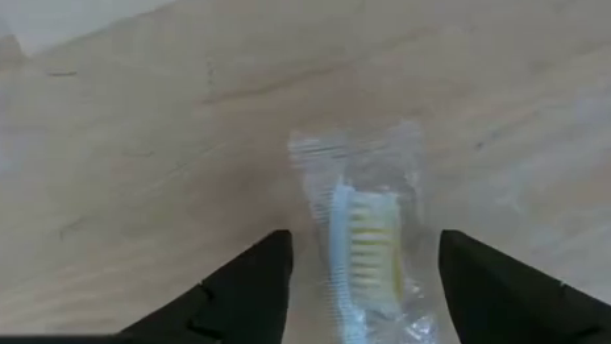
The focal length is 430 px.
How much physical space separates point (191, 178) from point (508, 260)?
7.1 centimetres

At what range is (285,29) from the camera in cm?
9.6

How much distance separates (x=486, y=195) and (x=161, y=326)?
83 mm

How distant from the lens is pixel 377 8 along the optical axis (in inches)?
3.82

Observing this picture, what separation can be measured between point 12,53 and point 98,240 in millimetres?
45

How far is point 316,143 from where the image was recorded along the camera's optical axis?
0.334ft

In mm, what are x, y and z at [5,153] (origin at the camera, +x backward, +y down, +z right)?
(-97, -4, -67)

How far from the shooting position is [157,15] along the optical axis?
0.094m

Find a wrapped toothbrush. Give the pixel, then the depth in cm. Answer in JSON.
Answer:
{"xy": [369, 274], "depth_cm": 10.9}

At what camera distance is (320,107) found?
0.100 m

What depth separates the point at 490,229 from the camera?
0.358ft

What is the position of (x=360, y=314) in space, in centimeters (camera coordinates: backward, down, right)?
(-11.1, 3.7, 1.4)

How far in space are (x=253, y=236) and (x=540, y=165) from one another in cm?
7.5

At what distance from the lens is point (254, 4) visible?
0.311 feet

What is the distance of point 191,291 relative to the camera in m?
0.073
